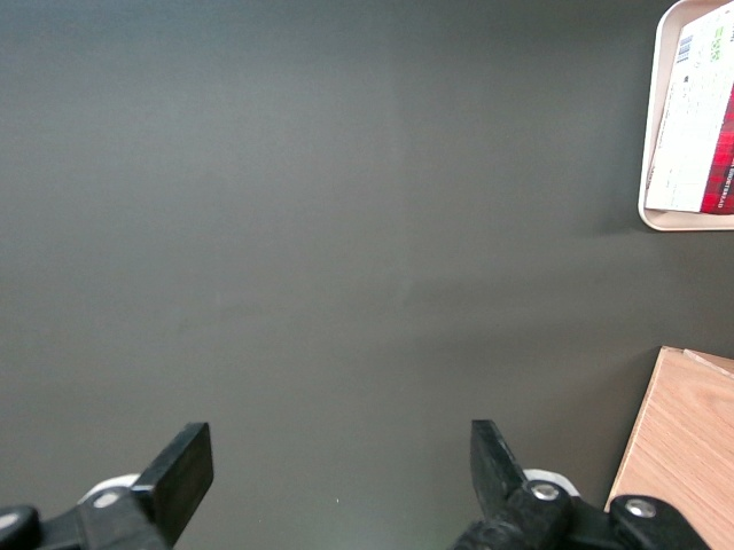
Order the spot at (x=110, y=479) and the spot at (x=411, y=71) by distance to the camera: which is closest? spot at (x=411, y=71)
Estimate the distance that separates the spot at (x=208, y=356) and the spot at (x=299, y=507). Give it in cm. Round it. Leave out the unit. 26
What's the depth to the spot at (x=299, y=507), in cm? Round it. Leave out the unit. 65
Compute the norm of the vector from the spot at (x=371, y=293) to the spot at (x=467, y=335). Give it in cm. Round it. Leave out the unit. 14
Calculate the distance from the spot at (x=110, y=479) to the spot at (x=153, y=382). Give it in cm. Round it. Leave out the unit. 16
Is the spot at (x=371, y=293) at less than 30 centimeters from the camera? No.
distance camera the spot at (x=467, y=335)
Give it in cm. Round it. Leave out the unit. 59
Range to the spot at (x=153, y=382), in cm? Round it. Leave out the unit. 60
